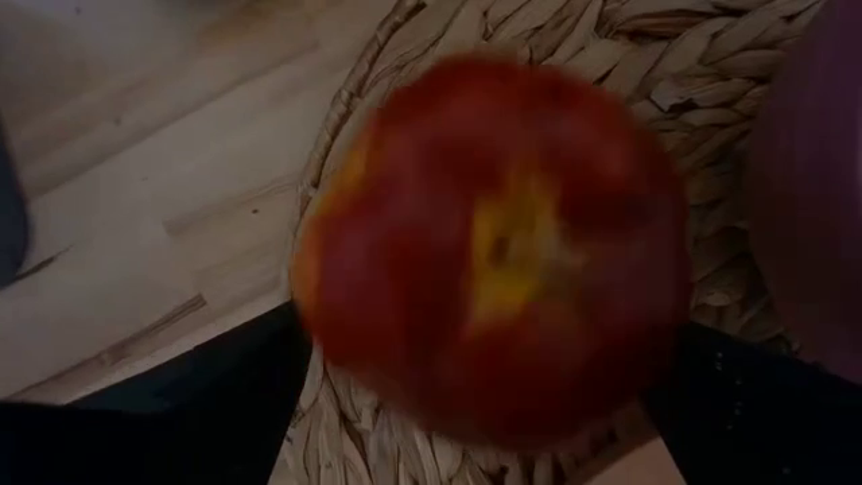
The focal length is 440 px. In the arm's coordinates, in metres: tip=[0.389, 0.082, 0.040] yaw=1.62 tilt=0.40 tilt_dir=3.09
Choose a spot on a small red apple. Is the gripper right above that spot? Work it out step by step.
Small red apple: pixel (499, 243)
Where the gripper would land: (474, 322)
Offset right in the picture ≈ -0.002 m
Offset up in the picture ≈ 0.018 m
Picture right, in the arm's axes = (cos(yaw), sin(yaw)) = (cos(1.62), sin(1.62)) = (-0.049, 0.999)
Picture up, in the arm's axes = (-sin(yaw), cos(yaw)) = (-0.999, -0.049)
Move = offset right * picture right + offset up * picture up = -0.002 * (-0.049, 0.999) + 0.018 * (-0.999, -0.049) = (-0.018, -0.003) m
New position = tip + move = (0.389, 0.082) + (-0.018, -0.003) = (0.371, 0.079) m
Distance to move = sqrt((-0.018)^2 + (-0.003)^2) = 0.018 m
Lined up (within 0.02 m)? 0.018 < 0.02, so yes
